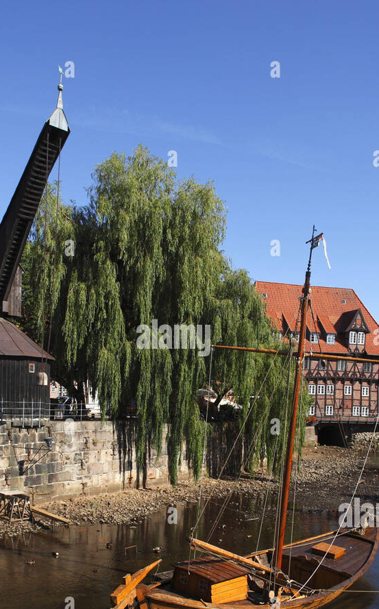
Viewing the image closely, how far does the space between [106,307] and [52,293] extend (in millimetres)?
2347

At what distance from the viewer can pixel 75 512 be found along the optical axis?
21.4m

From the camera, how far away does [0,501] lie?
19730 millimetres

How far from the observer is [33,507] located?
2055cm

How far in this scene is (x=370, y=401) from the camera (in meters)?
59.2

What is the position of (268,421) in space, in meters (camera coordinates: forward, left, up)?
(29.18, -4.12, -6.08)

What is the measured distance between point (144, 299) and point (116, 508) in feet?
29.2

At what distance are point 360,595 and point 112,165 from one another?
770 inches

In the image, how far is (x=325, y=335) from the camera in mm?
58160

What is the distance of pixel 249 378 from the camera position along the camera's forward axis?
88.3 ft

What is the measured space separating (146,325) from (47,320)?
4.46 meters

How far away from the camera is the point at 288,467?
50.7 ft

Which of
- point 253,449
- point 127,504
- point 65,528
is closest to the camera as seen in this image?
point 65,528

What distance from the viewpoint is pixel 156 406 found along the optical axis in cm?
2412

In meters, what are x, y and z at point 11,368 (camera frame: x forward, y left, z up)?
(22.49, 7.19, -2.56)

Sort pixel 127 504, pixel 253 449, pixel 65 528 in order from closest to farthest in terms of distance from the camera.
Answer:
pixel 65 528 → pixel 127 504 → pixel 253 449

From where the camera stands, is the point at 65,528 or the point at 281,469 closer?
the point at 65,528

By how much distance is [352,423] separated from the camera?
2103 inches

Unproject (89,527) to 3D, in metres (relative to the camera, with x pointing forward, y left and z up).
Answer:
(20.21, 3.73, -8.27)

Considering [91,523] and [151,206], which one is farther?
[151,206]

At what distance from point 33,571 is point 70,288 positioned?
12.0 metres

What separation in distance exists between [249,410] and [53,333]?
9.37 m

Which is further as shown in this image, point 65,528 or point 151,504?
point 151,504
